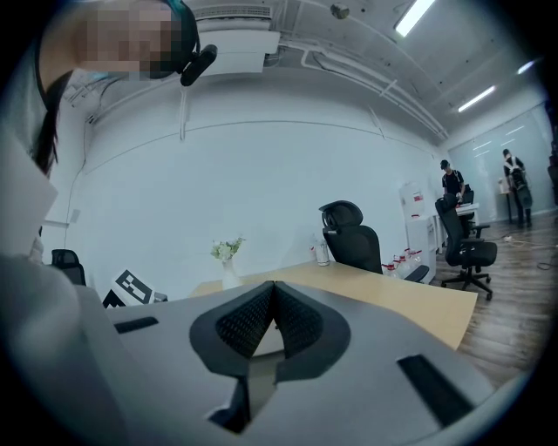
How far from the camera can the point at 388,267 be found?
99.9 centimetres

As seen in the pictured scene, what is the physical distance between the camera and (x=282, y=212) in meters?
1.043

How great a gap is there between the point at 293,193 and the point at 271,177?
0.749 feet

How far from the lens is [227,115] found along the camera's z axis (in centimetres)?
108.4

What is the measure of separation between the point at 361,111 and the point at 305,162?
5.183 feet

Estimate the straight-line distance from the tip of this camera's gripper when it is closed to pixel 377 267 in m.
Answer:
0.705

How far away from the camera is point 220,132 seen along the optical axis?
1043mm

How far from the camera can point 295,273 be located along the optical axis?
32.00 inches

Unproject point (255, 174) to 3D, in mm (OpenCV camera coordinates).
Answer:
(-182, -361, 1045)

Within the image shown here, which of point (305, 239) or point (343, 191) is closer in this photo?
point (305, 239)

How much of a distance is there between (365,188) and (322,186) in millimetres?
558

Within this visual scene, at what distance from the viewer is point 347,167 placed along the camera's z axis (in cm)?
123.3

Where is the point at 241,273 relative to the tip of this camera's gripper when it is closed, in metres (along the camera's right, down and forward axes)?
(-0.257, 0.358, 0.819)

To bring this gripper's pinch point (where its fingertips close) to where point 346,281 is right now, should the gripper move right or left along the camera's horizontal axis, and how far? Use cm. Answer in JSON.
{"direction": "right", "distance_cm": 33.8}

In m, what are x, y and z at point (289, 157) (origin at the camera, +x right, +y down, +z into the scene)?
(0.107, -0.553, 1.122)

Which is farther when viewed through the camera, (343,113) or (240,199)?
(343,113)

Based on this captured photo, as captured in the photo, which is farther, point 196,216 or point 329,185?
point 329,185

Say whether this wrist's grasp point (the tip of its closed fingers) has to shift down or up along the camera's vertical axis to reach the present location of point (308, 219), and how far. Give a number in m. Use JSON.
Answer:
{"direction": "up", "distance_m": 0.047}

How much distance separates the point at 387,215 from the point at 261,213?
1430 millimetres

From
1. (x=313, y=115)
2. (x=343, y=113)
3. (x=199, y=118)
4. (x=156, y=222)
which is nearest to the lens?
(x=156, y=222)

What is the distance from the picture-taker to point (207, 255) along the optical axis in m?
0.900

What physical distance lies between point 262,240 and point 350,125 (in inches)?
69.30

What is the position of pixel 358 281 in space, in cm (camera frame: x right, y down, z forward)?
(37.6, 29.3, 51.4)

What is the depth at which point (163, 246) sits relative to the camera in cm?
84.2

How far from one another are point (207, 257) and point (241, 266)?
10.72 inches

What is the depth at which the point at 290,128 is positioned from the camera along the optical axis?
3.862ft

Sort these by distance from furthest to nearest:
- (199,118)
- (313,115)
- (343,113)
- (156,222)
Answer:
1. (343,113)
2. (313,115)
3. (199,118)
4. (156,222)
